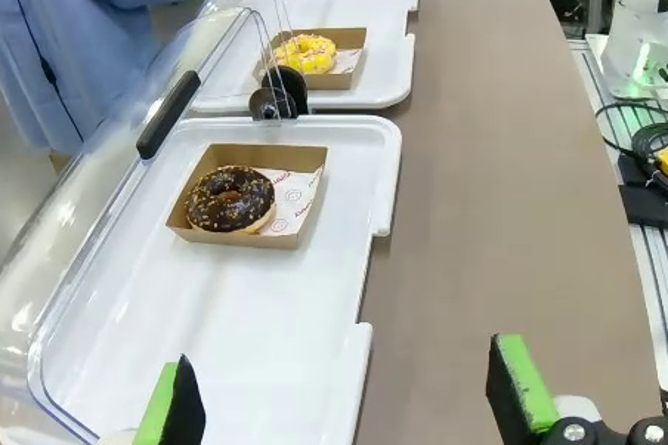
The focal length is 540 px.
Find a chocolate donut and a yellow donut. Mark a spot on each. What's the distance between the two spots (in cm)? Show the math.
Chocolate donut: at (231, 200), depth ~ 53.4 cm
Yellow donut: at (306, 52), depth ~ 73.0 cm
Offset in the image plane ~ 22.3 cm
Depth offset = 73.0 - 53.4 = 19.6 cm
Distance = sqrt(offset in the image plane**2 + depth offset**2) = sqrt(22.3**2 + 19.6**2) = 29.7 cm
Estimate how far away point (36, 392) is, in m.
0.259
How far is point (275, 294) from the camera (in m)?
0.474
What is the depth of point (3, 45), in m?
0.811
